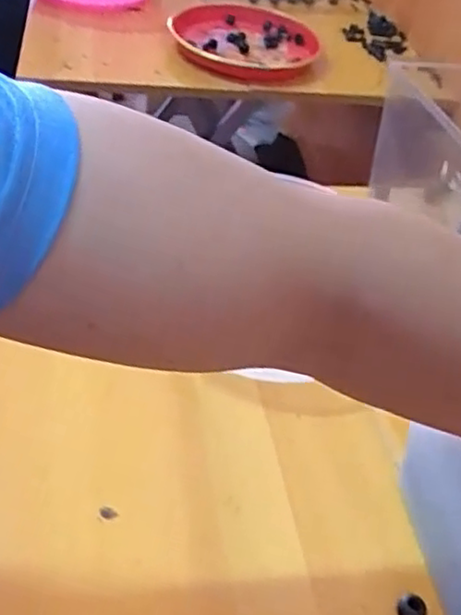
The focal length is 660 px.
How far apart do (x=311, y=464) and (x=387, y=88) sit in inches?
23.99

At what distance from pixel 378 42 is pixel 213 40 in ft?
0.92

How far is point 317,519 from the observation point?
1.518 ft

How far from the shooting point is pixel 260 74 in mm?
878

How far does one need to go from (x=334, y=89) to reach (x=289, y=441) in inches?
23.18

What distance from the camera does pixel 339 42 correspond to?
1029 millimetres

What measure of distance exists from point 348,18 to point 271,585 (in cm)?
95.3

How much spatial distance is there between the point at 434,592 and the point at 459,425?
0.531ft

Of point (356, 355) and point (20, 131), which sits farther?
point (356, 355)

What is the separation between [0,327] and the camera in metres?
0.22

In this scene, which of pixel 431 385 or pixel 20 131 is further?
pixel 431 385

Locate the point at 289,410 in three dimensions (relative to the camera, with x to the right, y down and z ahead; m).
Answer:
(0.041, 0.071, 0.482)

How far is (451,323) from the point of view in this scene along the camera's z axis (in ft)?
0.77

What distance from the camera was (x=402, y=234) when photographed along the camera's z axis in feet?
0.74

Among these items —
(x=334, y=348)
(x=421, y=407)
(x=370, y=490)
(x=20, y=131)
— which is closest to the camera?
(x=20, y=131)

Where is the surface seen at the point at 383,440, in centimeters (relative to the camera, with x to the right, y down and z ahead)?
(10.4, 8.9, 46.7)

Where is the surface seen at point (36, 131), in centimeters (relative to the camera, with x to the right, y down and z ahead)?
(-5.6, -5.0, 18.3)

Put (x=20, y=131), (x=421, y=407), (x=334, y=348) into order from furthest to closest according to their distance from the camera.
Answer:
(x=421, y=407), (x=334, y=348), (x=20, y=131)

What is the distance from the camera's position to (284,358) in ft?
0.83

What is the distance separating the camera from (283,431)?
18.90 inches

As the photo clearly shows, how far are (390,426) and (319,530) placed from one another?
0.08 meters

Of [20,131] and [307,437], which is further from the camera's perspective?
[307,437]

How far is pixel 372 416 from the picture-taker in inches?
18.60
